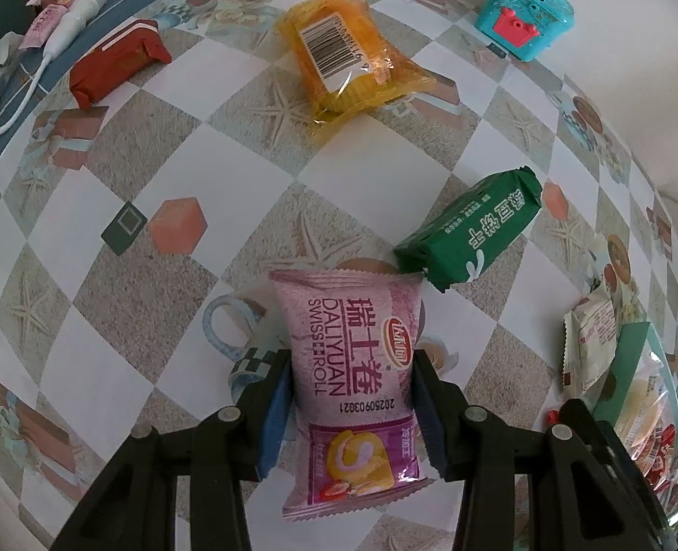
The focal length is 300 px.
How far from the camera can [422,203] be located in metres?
0.15

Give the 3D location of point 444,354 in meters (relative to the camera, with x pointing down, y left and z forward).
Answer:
(0.040, -0.053, 0.141)

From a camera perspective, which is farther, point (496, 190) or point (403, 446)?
point (496, 190)

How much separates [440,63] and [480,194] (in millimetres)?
144

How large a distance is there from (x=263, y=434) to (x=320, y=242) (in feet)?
0.30

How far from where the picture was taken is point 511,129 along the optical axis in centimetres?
17.9

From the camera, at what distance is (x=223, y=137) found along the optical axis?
0.462 feet

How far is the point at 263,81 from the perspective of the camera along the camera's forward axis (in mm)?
151

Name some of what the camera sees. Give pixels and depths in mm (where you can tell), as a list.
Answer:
- white cable [32,86]
- green packet [473,233]: 110 mm
- orange cake packet [345,57]: 113 mm
- pink Swiss roll packet [355,336]: 99 mm
- red-brown bar [115,62]

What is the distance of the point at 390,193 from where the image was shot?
0.495 ft

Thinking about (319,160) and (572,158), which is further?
(572,158)

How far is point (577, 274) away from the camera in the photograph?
0.551ft

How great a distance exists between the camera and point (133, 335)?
4.61 inches

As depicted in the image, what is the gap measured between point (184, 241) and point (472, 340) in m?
0.15

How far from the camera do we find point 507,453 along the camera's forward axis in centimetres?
5.6

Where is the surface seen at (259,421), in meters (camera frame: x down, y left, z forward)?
(0.040, 0.022, 0.073)

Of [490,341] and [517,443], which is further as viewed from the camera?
[490,341]

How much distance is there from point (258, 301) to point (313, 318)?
41 millimetres
